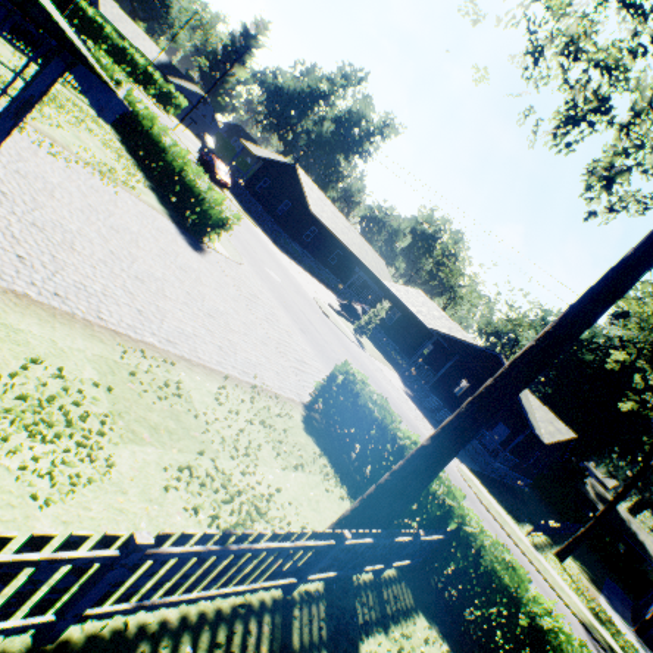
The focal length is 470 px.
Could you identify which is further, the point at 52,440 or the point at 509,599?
the point at 509,599

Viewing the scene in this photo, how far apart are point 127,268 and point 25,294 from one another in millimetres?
4238

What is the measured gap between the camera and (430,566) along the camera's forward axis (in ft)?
36.1

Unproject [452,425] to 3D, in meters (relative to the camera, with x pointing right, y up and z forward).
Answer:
(2.30, -1.80, 8.33)

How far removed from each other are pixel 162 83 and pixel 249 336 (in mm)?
60835

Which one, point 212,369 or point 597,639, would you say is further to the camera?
point 597,639

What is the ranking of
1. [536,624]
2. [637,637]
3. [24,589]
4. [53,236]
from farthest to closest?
[637,637]
[53,236]
[536,624]
[24,589]

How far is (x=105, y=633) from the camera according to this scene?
4.71 m

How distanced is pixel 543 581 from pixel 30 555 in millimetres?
22282

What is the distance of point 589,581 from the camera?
29.7m

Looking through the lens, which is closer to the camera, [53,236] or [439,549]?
[53,236]

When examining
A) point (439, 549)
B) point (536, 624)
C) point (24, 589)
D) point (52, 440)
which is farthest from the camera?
point (439, 549)

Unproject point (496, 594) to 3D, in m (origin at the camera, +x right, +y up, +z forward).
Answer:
(3.73, -5.85, 9.94)

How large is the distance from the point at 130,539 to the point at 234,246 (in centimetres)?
2272

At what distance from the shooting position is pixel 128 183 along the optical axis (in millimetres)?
19371

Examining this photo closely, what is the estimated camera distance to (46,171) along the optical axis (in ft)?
44.1

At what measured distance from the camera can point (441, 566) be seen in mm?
10644

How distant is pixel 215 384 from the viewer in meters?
10.8

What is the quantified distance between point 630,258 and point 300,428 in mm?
8613

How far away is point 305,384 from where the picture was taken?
16.0 meters

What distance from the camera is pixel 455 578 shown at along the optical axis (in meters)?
10.5

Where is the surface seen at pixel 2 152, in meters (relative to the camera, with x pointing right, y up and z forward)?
(-7.70, 4.19, 12.17)

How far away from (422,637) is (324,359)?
1324 cm
